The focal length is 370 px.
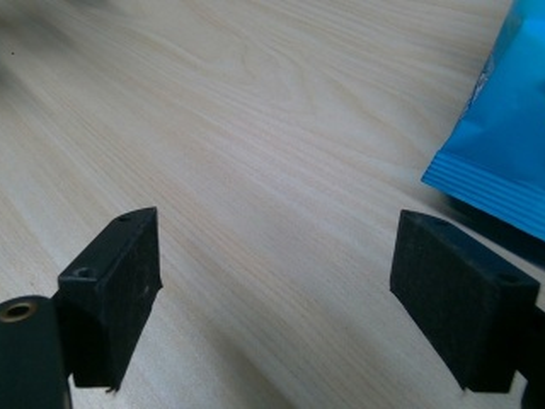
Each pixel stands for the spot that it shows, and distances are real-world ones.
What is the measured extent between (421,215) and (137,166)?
12.4 cm

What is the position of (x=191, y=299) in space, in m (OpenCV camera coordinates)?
(-0.029, 0.034, 0.131)

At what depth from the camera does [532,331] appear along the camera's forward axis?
0.224ft

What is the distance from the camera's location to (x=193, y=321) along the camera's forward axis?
0.414 feet

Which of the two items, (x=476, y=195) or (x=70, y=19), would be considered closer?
(x=476, y=195)

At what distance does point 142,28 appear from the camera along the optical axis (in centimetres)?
22.7

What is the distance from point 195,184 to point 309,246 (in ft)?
0.183

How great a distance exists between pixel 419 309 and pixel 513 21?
0.092 metres

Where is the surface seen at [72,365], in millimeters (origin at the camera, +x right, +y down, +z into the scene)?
(-36, 29, 64)

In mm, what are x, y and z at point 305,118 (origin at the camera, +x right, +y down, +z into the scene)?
(15, -40, 176)

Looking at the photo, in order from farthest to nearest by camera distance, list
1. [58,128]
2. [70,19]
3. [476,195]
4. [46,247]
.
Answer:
1. [70,19]
2. [58,128]
3. [46,247]
4. [476,195]

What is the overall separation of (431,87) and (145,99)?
0.142 meters

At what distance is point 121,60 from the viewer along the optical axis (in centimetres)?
21.1

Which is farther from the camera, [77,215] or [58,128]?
[58,128]

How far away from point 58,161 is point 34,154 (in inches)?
0.60

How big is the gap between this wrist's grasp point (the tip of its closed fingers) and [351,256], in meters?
0.040

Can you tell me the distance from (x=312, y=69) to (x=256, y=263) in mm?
112

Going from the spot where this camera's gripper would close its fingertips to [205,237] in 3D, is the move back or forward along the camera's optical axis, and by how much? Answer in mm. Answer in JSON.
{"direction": "forward", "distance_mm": 31}

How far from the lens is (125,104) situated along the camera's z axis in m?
0.189

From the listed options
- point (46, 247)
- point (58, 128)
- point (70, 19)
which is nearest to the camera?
point (46, 247)

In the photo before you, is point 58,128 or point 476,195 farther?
point 58,128

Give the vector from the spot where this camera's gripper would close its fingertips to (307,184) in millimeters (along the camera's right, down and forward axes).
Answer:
(15, -15, 42)

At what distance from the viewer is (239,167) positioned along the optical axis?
16.2 cm

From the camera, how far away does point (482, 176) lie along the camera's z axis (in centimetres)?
12.2

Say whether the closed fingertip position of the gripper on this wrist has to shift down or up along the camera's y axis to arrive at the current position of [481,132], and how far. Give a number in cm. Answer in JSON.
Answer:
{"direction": "up", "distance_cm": 2.8}

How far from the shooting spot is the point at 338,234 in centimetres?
14.2

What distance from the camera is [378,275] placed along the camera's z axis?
13.3 cm
